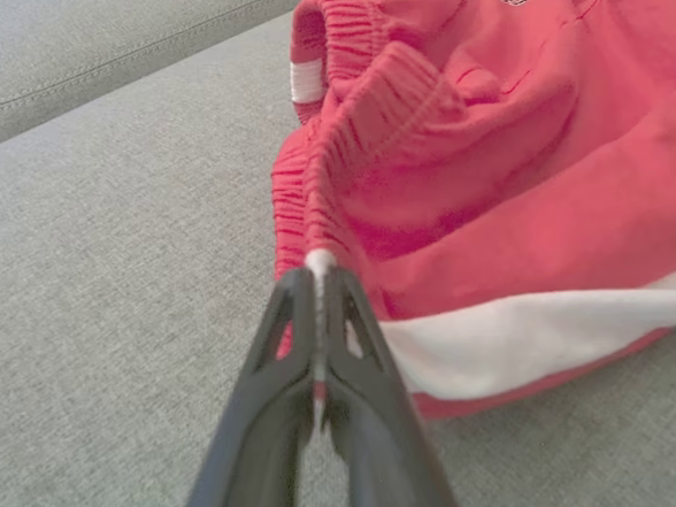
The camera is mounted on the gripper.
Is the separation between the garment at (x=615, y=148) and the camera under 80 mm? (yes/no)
No.
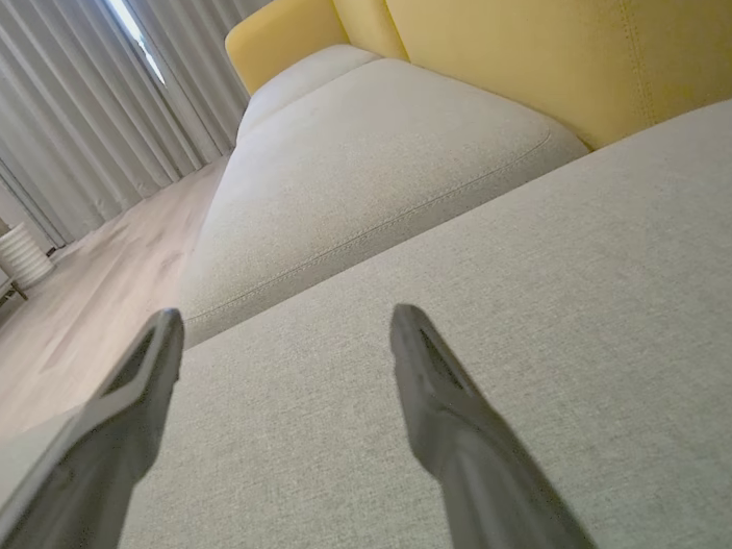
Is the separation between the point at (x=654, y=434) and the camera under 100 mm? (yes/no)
No.
